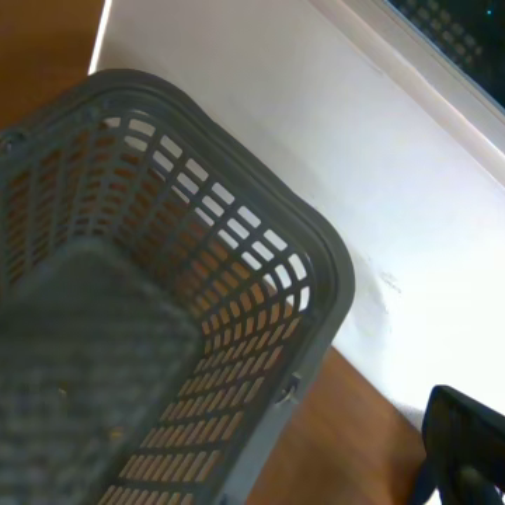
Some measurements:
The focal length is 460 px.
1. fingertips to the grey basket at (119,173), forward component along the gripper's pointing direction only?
42.7 centimetres
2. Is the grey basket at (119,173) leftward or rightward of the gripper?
left
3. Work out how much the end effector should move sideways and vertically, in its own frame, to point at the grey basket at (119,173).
left 9.4 centimetres / down 7.2 centimetres
